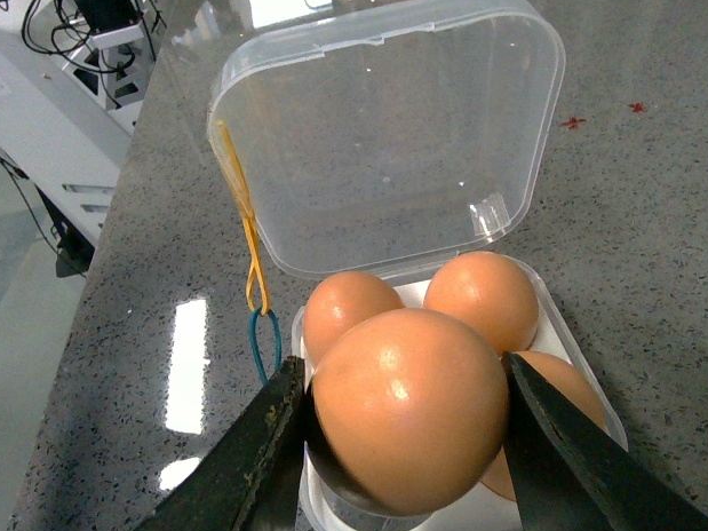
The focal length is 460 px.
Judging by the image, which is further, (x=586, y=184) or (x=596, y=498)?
(x=586, y=184)

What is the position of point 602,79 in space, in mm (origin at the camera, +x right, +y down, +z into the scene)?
(190, -142, 346)

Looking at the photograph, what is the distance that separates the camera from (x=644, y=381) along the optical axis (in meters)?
0.181

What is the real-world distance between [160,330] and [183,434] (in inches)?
2.64

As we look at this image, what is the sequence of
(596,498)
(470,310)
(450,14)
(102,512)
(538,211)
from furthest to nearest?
(538,211)
(102,512)
(470,310)
(450,14)
(596,498)

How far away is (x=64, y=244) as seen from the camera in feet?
4.818

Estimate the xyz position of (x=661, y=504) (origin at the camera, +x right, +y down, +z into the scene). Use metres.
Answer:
(0.041, 0.032, 0.060)

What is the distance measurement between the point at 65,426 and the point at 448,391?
0.212 meters

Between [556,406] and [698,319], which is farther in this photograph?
[698,319]

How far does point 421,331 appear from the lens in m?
0.087

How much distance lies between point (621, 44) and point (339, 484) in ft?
1.433

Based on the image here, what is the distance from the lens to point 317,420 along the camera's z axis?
87mm

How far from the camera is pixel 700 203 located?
0.241 m

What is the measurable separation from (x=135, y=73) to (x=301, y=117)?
1.204 m

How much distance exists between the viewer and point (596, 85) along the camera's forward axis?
342 millimetres

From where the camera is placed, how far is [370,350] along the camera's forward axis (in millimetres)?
86

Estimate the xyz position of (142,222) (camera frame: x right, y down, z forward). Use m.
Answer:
(-0.149, -0.030, 0.319)

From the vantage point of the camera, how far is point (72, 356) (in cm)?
24.4

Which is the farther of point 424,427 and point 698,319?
point 698,319

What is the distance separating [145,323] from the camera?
0.251 meters

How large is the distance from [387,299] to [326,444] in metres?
0.083

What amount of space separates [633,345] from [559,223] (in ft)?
0.266

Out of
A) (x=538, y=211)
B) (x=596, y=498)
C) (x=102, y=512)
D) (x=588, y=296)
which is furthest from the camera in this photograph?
(x=538, y=211)
